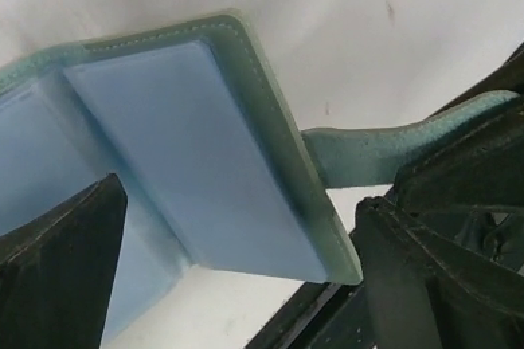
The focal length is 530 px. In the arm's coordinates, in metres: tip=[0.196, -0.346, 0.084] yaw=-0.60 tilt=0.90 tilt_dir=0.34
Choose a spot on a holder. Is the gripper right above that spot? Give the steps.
Holder: at (190, 137)
Where the gripper would land: (195, 191)
Gap right in the picture ≈ -0.006 m
Gap up in the picture ≈ 0.019 m
Picture right, in the arm's axes = (cos(yaw), sin(yaw)) = (cos(-0.60), sin(-0.60)) = (0.825, -0.565)
Picture up, in the arm's axes = (-sin(yaw), cos(yaw)) = (0.565, 0.825)
Move = gap right * picture right + gap up * picture up = -0.006 * (0.825, -0.565) + 0.019 * (0.565, 0.825) = (0.006, 0.019) m
Goal = tip + move = (0.196, -0.346) + (0.006, 0.019) = (0.202, -0.327) m
Length of the move = sqrt(0.006^2 + 0.019^2) = 0.01992 m
Lined up (within 0.02 m)? 0.01992 < 0.02, so yes
